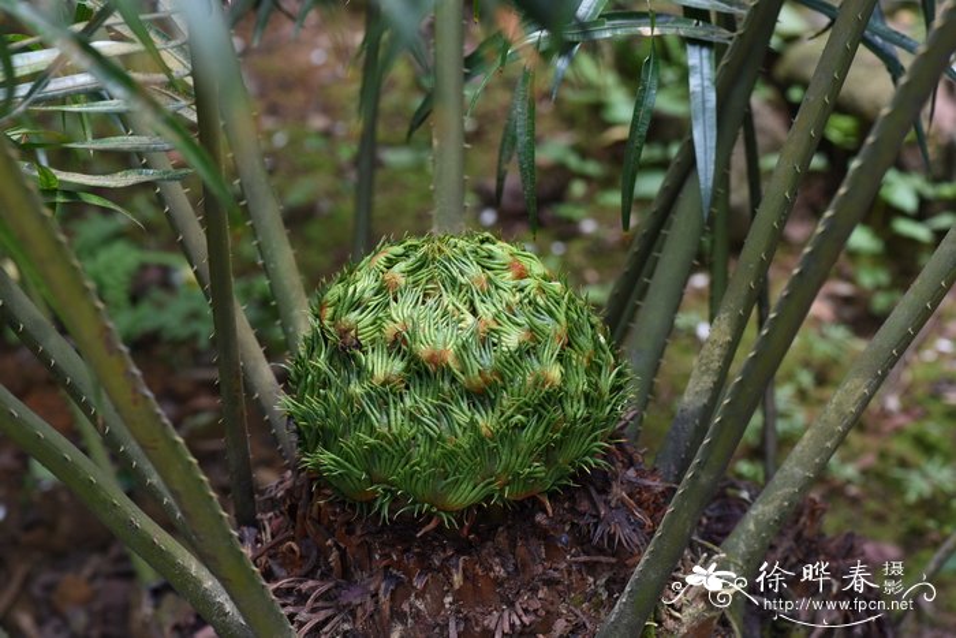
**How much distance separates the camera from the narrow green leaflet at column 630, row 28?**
about 44.8 inches

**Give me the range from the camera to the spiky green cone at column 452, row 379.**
about 38.8 inches

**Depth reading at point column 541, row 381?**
about 39.0 inches

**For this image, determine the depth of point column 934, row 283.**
about 40.7 inches

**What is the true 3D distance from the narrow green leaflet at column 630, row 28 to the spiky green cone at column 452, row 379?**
about 12.6 inches

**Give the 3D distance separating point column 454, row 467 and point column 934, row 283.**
about 13.5 inches

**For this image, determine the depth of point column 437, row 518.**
about 39.8 inches

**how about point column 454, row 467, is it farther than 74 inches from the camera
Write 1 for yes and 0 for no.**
0

